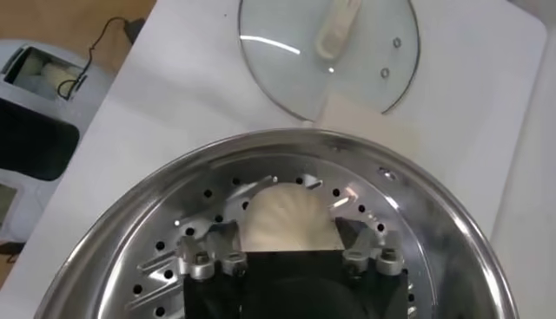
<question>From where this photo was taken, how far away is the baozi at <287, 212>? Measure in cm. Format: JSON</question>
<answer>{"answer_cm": 22.6}</answer>
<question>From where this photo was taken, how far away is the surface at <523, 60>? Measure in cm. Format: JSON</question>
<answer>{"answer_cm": 47.9}</answer>
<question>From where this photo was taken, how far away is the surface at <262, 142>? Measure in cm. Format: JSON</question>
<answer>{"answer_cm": 23.5}</answer>
